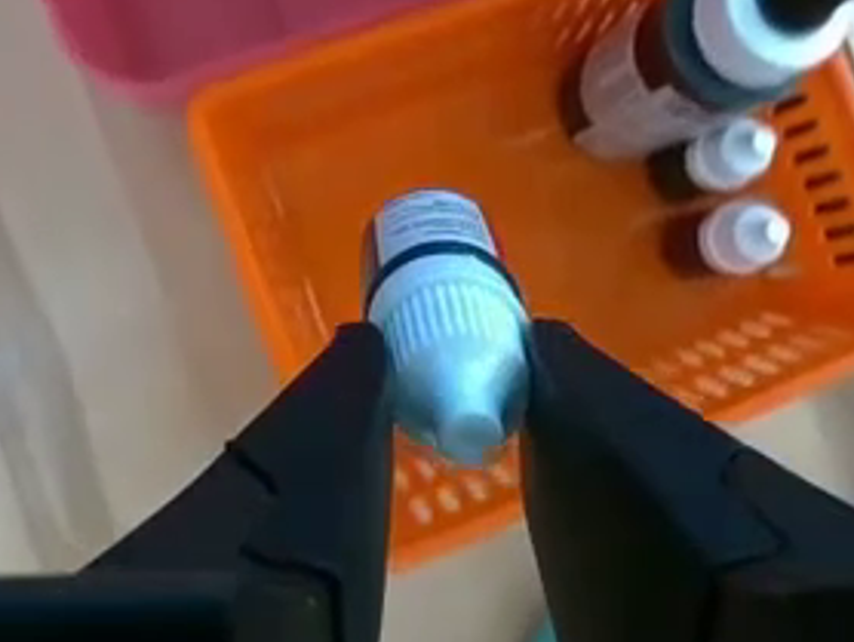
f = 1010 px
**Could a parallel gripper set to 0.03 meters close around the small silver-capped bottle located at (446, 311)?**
yes

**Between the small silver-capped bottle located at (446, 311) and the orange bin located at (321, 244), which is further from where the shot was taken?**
The orange bin is deeper.

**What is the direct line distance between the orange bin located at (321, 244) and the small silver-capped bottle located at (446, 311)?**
About 0.174 meters.

